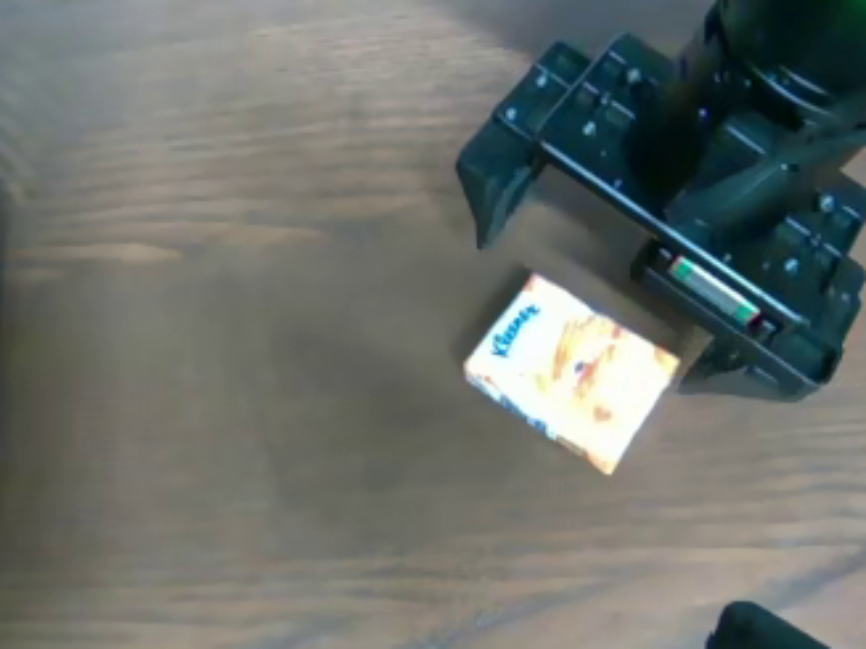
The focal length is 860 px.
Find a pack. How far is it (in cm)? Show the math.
Position in the image: (573, 372)
Edges: (496, 319), (646, 418)
Span in pixels = sqrt((646 - 496)**2 + (418 - 319)**2) = 180 px
Physical span ~ 7.4 cm
Depth = focal length * physical span / span in pixels = 860 * 7.4 / 180 = 35.4 cm
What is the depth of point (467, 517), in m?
0.370
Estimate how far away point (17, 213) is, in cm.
46.3
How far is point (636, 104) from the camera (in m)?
0.288
